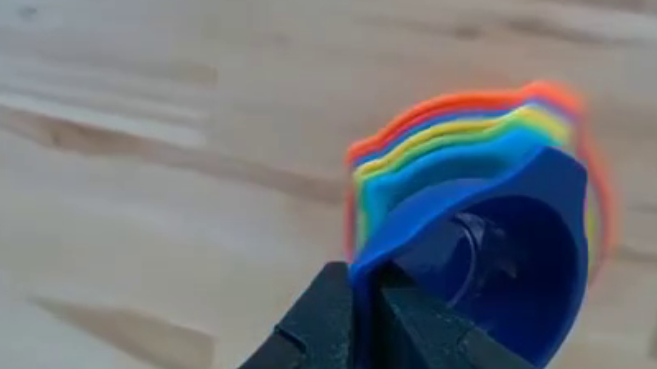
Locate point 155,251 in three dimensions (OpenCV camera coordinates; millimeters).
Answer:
(-89, 34, 270)

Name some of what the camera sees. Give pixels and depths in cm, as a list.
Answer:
- blue cup (495,258): 12.7 cm

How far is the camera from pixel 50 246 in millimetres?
285

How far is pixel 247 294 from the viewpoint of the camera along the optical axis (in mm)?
262

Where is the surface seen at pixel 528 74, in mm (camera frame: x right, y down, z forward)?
(79, -44, 217)

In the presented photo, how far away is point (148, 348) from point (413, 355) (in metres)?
0.25

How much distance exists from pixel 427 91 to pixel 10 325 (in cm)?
26.8

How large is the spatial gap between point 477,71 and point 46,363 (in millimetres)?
281

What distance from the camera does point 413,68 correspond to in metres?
0.23

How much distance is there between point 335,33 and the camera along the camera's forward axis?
23.0 cm

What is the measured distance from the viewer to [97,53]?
0.26m

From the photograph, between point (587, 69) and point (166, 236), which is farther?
point (166, 236)

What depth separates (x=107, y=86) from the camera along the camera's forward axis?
0.851ft

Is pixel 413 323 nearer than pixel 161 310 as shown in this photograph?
Yes

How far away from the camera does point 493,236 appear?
0.12 meters

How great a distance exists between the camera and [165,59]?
0.821 feet

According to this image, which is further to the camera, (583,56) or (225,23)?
(225,23)

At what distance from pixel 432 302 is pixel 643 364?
7.53 inches
